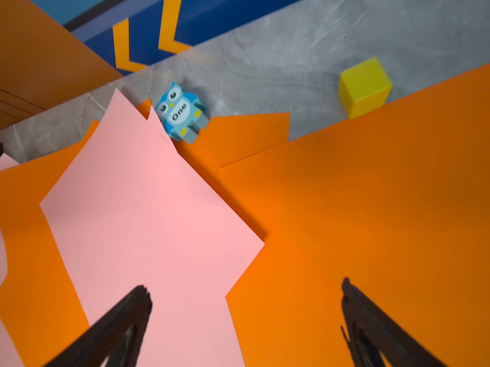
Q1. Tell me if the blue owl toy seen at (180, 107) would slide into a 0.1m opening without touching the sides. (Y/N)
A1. Y

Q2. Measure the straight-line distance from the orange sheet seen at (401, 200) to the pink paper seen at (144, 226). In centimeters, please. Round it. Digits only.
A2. 27

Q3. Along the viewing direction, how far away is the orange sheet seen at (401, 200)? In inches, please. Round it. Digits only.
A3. 7

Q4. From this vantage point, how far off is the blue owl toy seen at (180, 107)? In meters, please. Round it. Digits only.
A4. 0.25

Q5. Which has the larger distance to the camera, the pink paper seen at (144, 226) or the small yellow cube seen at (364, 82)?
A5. pink paper

